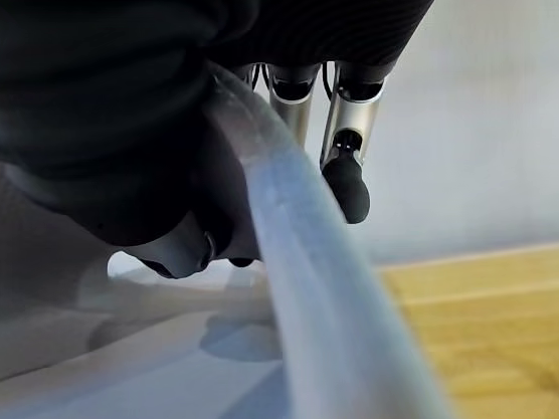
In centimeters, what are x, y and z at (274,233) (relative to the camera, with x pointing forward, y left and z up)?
(6.0, 0.1, -0.5)

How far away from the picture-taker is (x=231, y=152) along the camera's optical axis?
0.228ft

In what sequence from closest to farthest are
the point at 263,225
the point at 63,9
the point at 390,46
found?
1. the point at 63,9
2. the point at 263,225
3. the point at 390,46

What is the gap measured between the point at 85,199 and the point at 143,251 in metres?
0.022

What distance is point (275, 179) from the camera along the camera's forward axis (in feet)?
0.208

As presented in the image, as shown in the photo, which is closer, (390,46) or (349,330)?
(349,330)

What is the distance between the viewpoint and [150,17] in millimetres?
47

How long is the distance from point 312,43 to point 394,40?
0.069 ft

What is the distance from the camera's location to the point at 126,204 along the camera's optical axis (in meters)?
0.068

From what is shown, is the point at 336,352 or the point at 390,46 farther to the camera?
the point at 390,46

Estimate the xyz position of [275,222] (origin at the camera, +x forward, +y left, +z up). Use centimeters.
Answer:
(6.1, 0.1, -0.3)

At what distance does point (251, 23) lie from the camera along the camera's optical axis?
6.2cm

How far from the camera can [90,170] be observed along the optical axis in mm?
59

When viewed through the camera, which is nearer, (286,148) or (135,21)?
(135,21)

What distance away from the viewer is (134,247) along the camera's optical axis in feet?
0.254

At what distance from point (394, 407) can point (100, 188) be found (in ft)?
0.211

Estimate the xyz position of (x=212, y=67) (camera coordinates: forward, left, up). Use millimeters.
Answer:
(77, 16, 34)

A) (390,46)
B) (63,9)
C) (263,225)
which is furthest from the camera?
(390,46)

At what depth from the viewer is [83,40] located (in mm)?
44

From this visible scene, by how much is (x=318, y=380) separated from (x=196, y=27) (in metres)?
0.059

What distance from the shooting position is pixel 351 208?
0.121m

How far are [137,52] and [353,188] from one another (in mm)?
90
